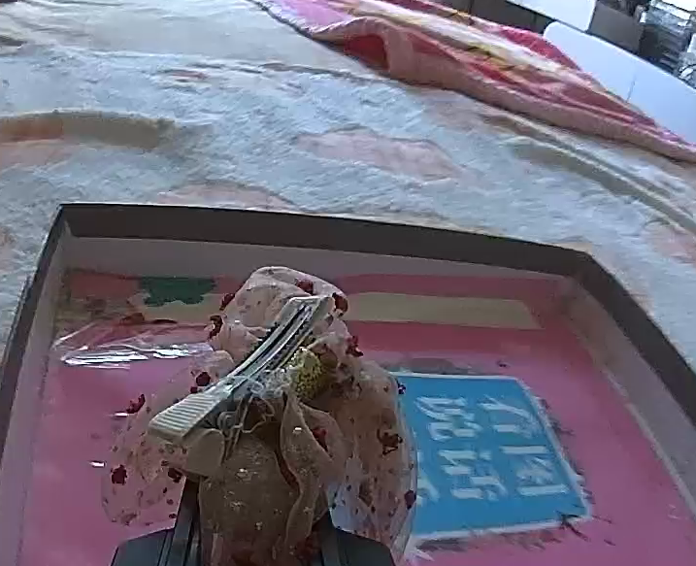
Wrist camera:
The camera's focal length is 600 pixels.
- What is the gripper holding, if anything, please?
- A frilly fabric hair clip
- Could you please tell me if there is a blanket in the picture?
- Yes, there is a blanket in the picture.
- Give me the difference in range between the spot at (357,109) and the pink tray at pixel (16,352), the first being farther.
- Approximately 40.6 cm.
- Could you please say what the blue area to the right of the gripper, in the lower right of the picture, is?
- It is a blue printed panel with pale Chinese characters on it.
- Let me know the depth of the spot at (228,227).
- Approximately 28.5 cm.
